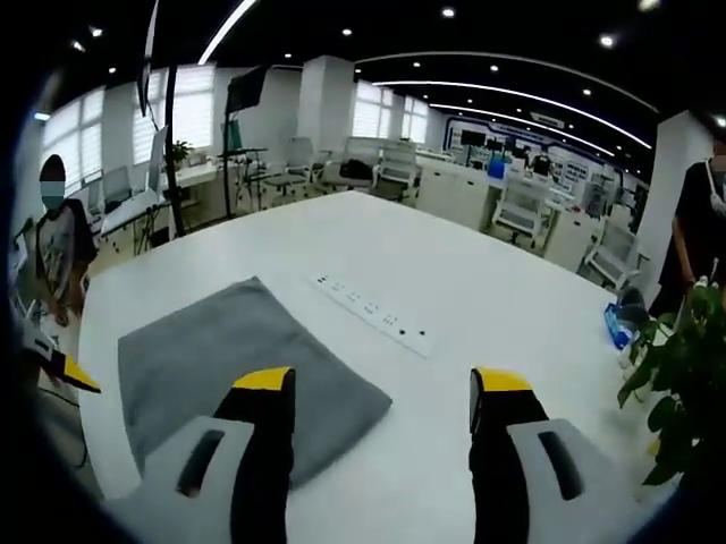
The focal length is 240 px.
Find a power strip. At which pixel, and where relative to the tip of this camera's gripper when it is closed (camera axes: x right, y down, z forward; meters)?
(372, 319), offset (-0.015, 0.038, 0.279)

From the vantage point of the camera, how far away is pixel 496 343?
0.369m

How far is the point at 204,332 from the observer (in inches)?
12.53

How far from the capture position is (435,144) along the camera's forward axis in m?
6.129

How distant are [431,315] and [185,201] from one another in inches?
160.80

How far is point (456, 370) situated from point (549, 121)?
21.800 ft

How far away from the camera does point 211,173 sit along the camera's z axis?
1.650 m

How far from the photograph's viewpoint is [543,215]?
6.543ft

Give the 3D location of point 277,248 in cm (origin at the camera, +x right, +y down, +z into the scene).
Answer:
(-25.0, -4.3, 57.9)

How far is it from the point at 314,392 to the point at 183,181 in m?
2.148

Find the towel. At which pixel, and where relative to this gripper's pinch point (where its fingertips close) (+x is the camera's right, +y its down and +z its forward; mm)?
[216, 346], offset (-263, 73, 175)

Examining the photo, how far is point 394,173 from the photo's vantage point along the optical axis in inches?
106.47

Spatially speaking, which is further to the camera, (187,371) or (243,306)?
(243,306)

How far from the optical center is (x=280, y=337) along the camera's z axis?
34.6 centimetres

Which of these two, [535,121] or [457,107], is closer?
[535,121]

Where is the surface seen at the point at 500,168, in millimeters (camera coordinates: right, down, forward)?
(1643, -1267, 2616)

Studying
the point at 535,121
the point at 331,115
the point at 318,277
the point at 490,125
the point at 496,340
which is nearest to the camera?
the point at 496,340

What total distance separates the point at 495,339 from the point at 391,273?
0.264 metres

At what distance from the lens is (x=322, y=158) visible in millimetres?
3446
